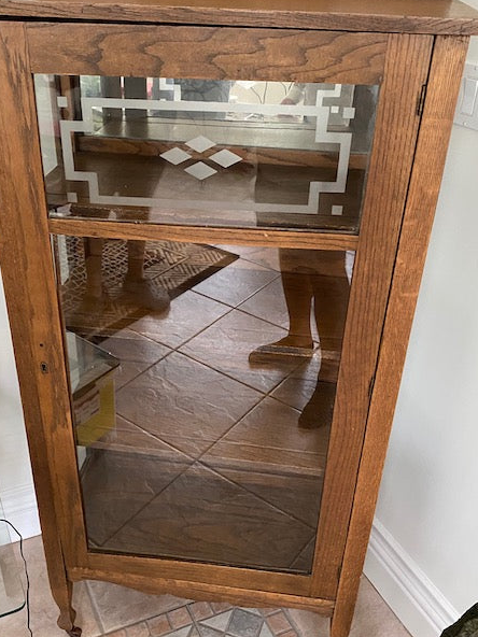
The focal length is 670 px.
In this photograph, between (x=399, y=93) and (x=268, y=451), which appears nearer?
(x=399, y=93)

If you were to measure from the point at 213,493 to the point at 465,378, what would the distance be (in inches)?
19.8

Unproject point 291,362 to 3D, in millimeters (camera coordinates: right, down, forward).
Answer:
(85, 71, 1103)

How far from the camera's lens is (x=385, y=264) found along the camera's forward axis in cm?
90

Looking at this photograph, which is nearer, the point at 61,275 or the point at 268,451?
the point at 61,275

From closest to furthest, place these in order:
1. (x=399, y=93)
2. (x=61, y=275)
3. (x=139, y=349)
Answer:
(x=399, y=93)
(x=61, y=275)
(x=139, y=349)

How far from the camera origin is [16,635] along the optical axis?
1421mm

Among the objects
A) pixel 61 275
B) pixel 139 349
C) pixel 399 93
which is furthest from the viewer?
pixel 139 349

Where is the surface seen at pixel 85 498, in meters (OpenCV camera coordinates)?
(-0.28, 0.33, 1.20)

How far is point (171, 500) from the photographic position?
1.25 meters

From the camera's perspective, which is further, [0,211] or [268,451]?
[268,451]

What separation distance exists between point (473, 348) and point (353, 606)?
51 centimetres

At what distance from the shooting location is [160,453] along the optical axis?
48.3 inches

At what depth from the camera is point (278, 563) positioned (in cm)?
121

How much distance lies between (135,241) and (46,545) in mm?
623

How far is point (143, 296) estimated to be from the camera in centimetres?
109

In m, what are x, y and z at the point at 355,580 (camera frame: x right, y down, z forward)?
(0.20, 0.46, 1.19)

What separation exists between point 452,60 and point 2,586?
0.97 metres

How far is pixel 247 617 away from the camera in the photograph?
4.86ft

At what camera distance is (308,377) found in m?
1.09

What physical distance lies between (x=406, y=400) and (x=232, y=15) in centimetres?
88

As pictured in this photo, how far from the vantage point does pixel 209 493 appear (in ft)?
4.11

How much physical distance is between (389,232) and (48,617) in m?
1.14
